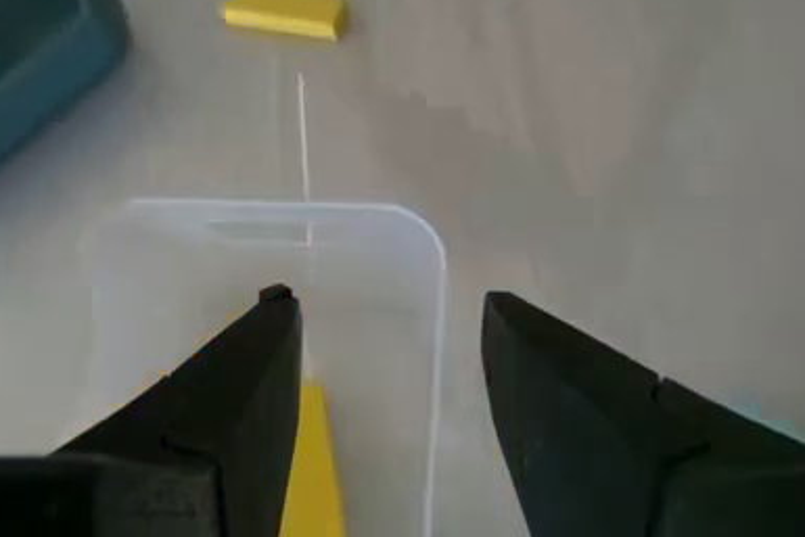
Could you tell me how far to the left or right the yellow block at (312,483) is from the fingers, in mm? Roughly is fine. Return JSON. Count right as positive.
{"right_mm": -18}

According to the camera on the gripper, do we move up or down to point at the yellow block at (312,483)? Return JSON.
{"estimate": "down"}

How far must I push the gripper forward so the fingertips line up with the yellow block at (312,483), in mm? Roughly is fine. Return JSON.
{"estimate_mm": 114}

